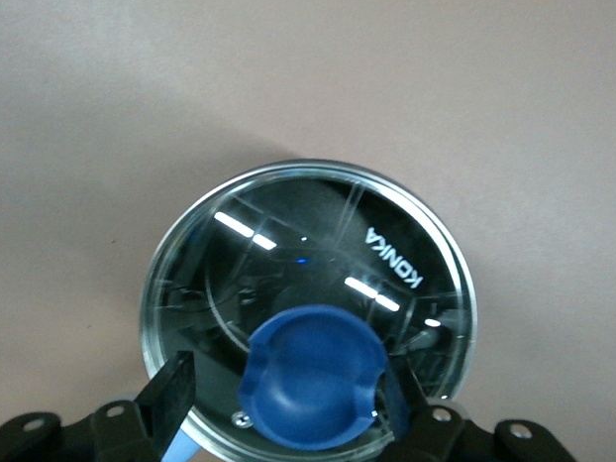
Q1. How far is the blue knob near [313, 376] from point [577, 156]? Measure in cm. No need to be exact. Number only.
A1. 25

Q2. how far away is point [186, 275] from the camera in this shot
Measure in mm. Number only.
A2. 214

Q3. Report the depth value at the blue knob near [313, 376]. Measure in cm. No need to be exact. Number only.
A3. 15

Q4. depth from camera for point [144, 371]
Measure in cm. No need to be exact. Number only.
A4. 29

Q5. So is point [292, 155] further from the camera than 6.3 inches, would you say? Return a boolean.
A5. true

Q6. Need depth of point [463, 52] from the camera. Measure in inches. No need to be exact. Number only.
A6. 10

